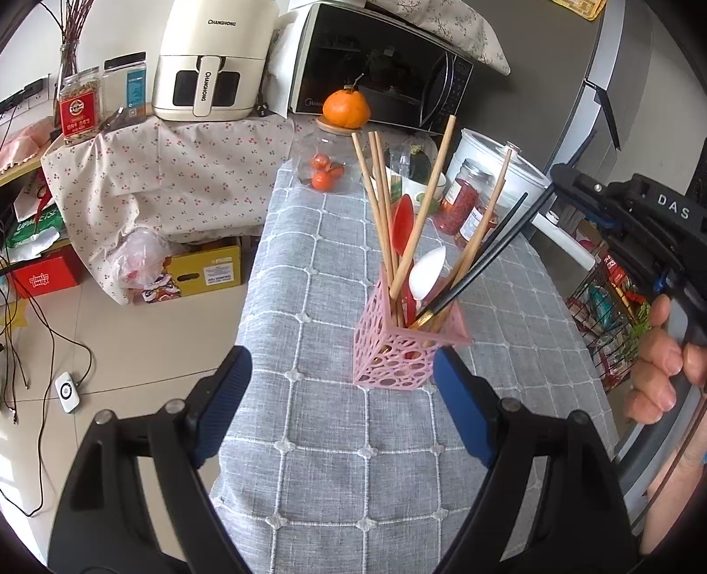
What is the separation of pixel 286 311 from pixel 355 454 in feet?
0.531

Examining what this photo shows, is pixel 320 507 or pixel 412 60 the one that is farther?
pixel 412 60

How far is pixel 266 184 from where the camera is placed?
562 mm

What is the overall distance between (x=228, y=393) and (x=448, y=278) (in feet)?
0.672

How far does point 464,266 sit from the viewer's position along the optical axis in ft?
0.731

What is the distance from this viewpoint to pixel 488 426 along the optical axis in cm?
6.9

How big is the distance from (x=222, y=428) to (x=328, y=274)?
27.3 centimetres

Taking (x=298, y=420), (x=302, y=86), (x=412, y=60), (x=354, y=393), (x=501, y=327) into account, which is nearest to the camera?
(x=298, y=420)

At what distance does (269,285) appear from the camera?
30.8 cm

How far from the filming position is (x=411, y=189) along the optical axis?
0.448m

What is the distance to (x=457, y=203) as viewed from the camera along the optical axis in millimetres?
448

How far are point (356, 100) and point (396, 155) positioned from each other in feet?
0.433

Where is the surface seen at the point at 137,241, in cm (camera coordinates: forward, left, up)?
(39.1, 40.4, 8.3)

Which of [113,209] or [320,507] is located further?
[113,209]

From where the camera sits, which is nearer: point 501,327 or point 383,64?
point 501,327

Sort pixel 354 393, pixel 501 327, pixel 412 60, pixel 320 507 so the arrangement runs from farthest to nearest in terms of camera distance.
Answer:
pixel 412 60 → pixel 501 327 → pixel 354 393 → pixel 320 507

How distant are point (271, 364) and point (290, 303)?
75 mm

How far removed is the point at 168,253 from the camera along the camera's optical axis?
453mm

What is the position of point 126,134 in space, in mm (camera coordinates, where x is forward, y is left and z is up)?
(309, 412, 278)

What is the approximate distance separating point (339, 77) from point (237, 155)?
0.260m

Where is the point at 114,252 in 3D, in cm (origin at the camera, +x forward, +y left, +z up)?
(43.8, 53.8, 7.3)

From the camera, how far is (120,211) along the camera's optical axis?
15.34 inches

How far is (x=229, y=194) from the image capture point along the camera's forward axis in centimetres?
52.7
